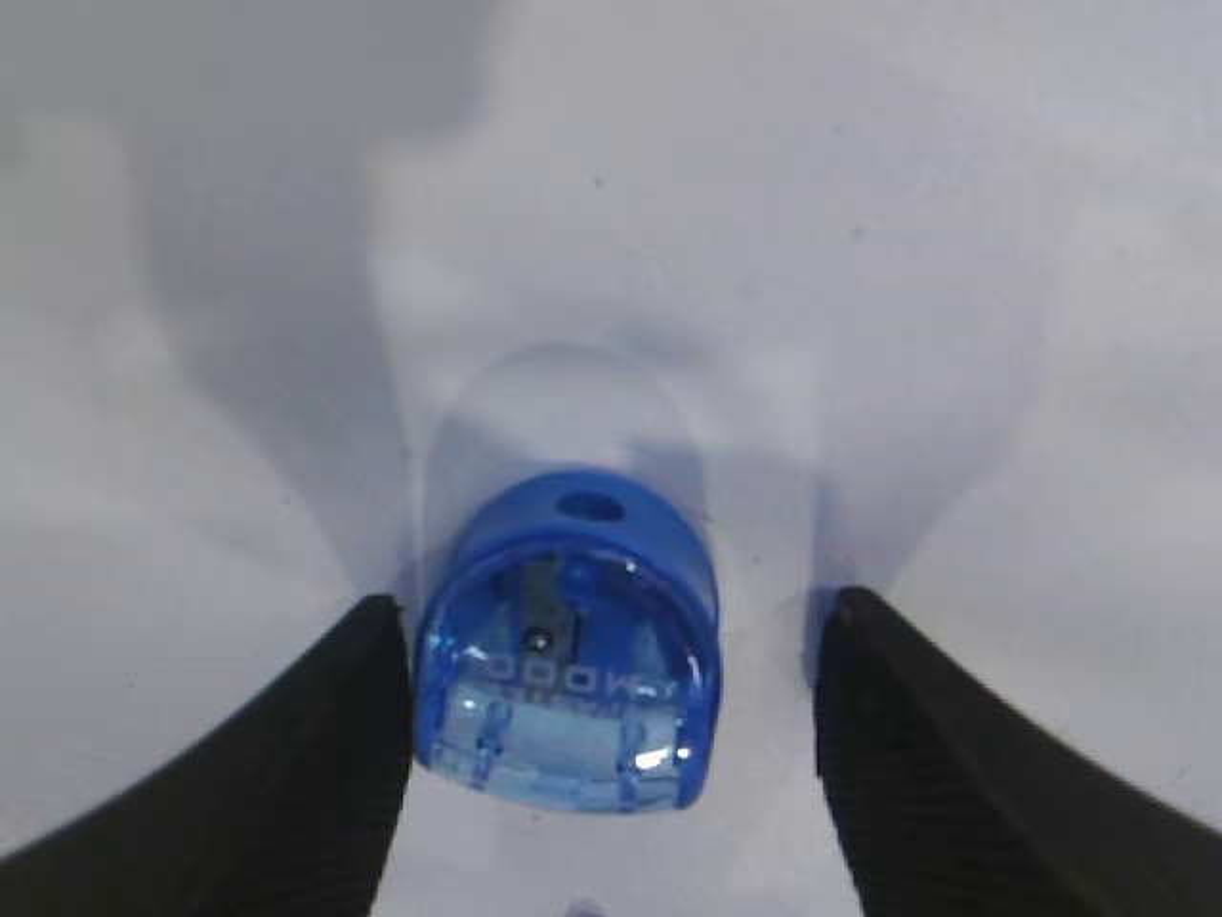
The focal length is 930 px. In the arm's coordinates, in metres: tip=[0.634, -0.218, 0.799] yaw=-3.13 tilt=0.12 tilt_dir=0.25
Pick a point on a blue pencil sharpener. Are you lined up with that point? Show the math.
Blue pencil sharpener: pixel (569, 648)
Where the gripper would land: (605, 619)
Error right in the image ≈ -0.002 m
Error up in the image ≈ 0.006 m, after correcting for the viewing angle (in raw pixels, the point is below the landing spot)
Image right, in the arm's axes = (cos(yaw), sin(yaw)) = (cos(-3.13), sin(-3.13)) = (-1.000, -0.012)
Image up, in the arm's axes = (-sin(yaw), cos(yaw)) = (0.012, -1.000)
Move = error right × image right + error up × image up = -0.002 × (-1.000, -0.012) + 0.006 × (0.012, -1.000) = (0.002, -0.006) m
Goal = tip + move = (0.634, -0.218) + (0.002, -0.006) = (0.636, -0.224) m
Distance to move = √(0.002² + (-0.006)²) = 0.006 m
Lined up (within 0.02 m)? 0.006 < 0.02, so yes
